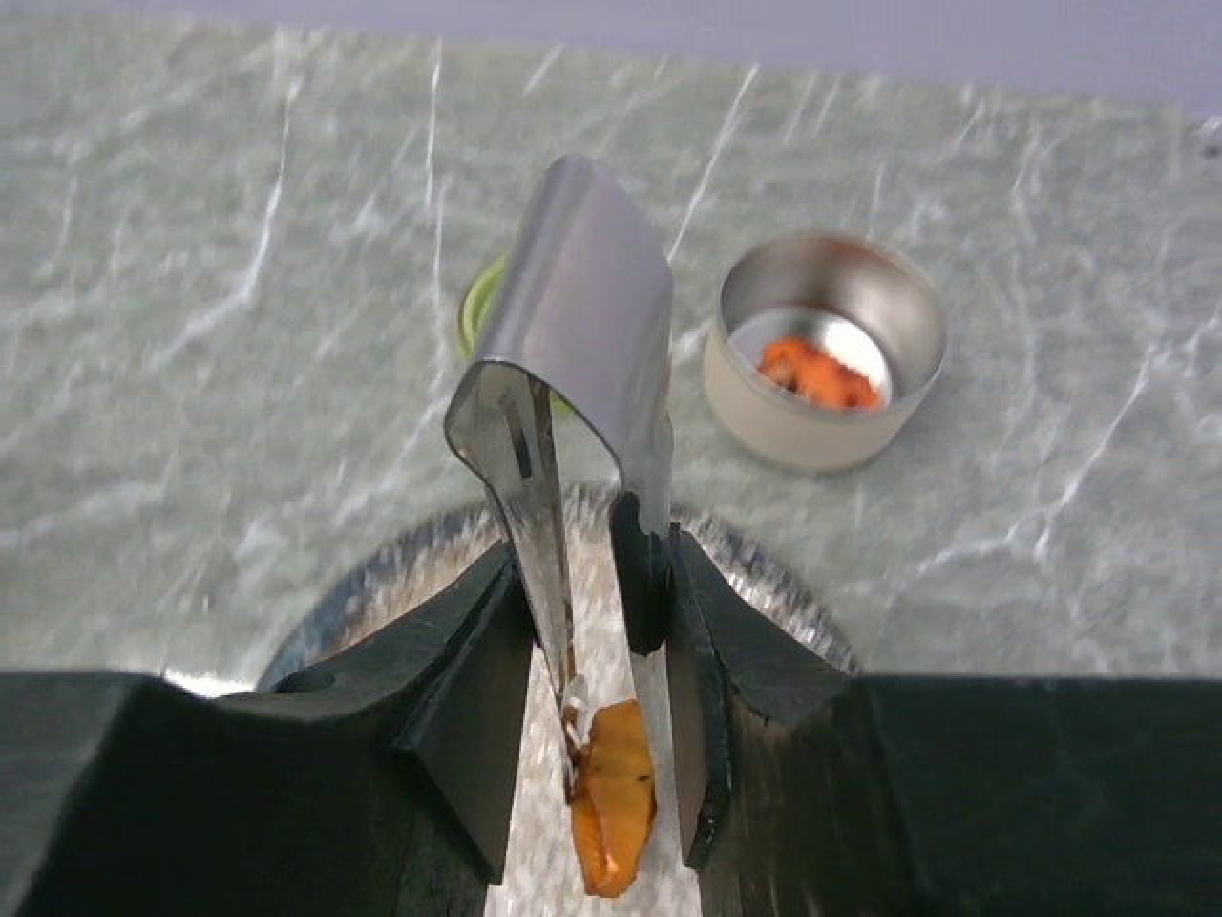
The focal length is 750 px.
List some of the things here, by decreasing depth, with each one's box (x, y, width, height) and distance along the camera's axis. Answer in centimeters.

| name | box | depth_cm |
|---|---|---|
| green cup | [458, 256, 113, 159] | 43.0 |
| metal bowl | [705, 233, 242, 239] | 41.6 |
| orange food piece | [758, 336, 122, 73] | 39.7 |
| round plate | [262, 485, 593, 432] | 29.7 |
| orange food piece | [569, 701, 88, 197] | 27.7 |

